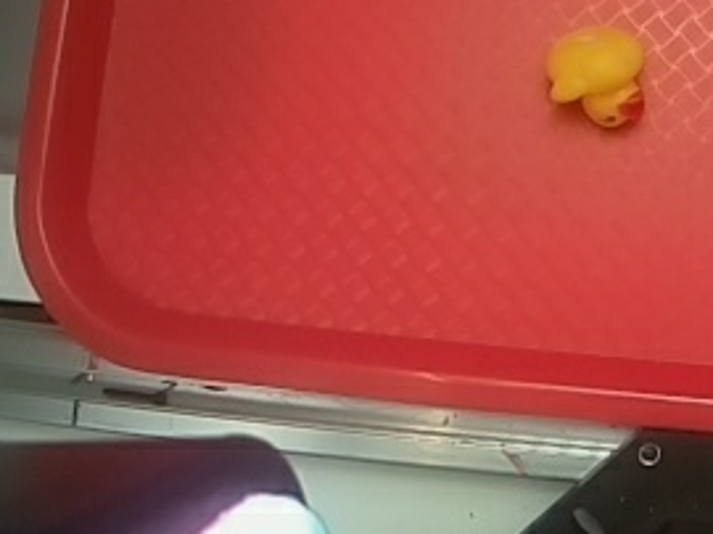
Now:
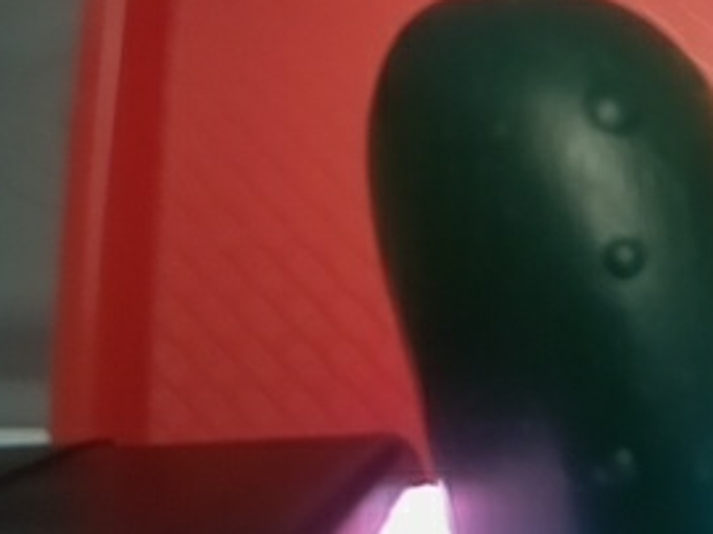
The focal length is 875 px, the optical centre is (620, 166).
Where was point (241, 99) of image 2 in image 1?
out of view
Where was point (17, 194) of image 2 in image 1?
out of view
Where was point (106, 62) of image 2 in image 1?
out of view
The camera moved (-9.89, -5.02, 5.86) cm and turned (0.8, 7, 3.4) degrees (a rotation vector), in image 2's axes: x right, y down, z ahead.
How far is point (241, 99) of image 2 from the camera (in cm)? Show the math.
In image 1: out of view, so can't triangulate
Estimated depth ≈ 22.4 cm
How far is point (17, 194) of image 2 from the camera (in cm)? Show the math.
In image 1: out of view, so can't triangulate
Estimated depth ≈ 22.2 cm
